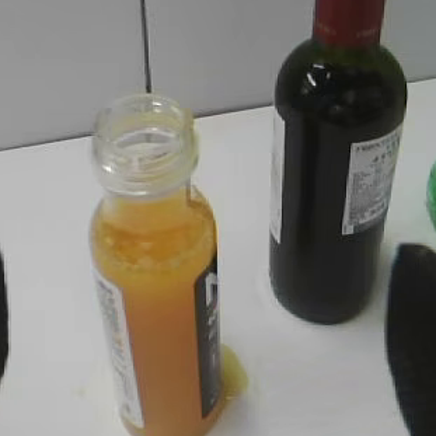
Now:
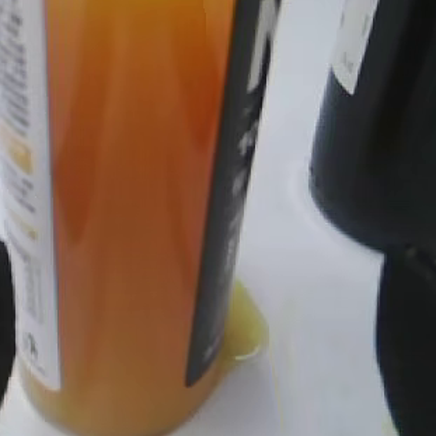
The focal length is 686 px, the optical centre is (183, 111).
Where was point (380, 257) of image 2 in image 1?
[311, 325]
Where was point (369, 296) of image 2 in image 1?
[306, 351]
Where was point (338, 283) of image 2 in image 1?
[288, 345]
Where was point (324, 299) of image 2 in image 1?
[280, 356]
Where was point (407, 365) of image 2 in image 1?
on the gripper
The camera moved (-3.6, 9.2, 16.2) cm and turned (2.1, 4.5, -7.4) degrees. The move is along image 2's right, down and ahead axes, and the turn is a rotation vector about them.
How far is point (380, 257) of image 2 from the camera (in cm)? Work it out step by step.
In image 1: (311, 325)
Lens distortion: small
With the camera's turn undone = (311, 325) rotated by (-2.1, -4.5, 7.4) degrees = (227, 362)
Shift in x = 227 - 380 = -153 px
Pixels from centre = 227 - 183 = 44 px
Depth = (focal length · move right - pixels from centre · move ahead) / shift = (686 · (-3.6) - 44 · 16.2) / (-153) = (-2469.6 - 712.8) / (-153) = -3182.4 / (-153) = 20.8 cm
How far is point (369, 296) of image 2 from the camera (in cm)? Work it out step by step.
In image 1: (306, 351)
Lens distortion: small
With the camera's turn undone = (306, 351) rotated by (-2.1, -4.5, 7.4) degrees = (219, 388)
Shift in x = 219 - 369 = -150 px
Pixels from centre = 219 - 183 = 36 px
Depth = (focal length · move right - pixels from centre · move ahead) / shift = (686 · (-3.6) - 36 · 16.2) / (-150) = (-2469.6 - 583.2) / (-150) = -3052.8 / (-150) = 20.4 cm
